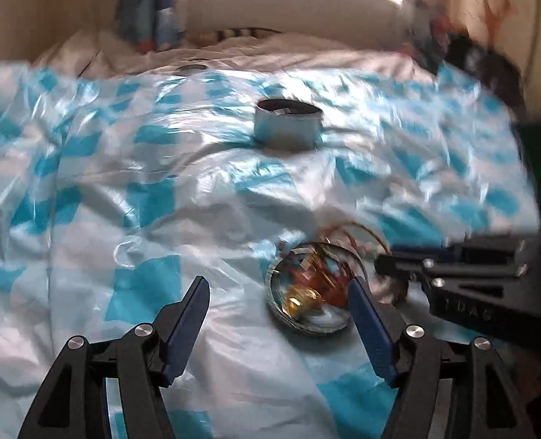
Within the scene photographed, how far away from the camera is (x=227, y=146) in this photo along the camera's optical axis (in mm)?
293

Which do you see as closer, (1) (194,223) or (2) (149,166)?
(1) (194,223)

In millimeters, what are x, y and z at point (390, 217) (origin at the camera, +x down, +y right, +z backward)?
(-2, 110, -213)

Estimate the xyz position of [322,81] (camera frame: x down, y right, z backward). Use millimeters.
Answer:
(-336, 124, -537)

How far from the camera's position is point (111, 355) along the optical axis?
6.3 centimetres

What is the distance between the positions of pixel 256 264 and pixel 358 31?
1.399m

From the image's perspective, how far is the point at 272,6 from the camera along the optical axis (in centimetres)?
83.6

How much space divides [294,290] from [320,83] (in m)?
0.529

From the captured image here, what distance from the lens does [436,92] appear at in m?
0.691

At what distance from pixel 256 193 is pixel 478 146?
0.538 m

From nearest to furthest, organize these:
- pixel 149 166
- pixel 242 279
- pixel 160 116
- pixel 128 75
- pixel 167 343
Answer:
1. pixel 167 343
2. pixel 242 279
3. pixel 149 166
4. pixel 160 116
5. pixel 128 75

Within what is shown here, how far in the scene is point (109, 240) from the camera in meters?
0.181

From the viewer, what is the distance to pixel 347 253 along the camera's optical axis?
0.169 metres

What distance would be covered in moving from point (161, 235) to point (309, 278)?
0.126 meters

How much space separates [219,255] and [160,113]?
11.20 inches

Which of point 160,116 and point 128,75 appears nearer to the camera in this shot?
point 160,116

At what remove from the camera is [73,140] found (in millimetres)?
253

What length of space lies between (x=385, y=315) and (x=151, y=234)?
18.7cm

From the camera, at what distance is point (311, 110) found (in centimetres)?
35.0

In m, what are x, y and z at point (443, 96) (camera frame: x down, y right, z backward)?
(-0.445, 0.625, -0.671)

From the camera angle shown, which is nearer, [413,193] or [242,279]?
[242,279]

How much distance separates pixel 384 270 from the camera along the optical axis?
0.540ft

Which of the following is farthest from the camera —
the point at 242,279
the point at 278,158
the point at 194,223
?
the point at 278,158
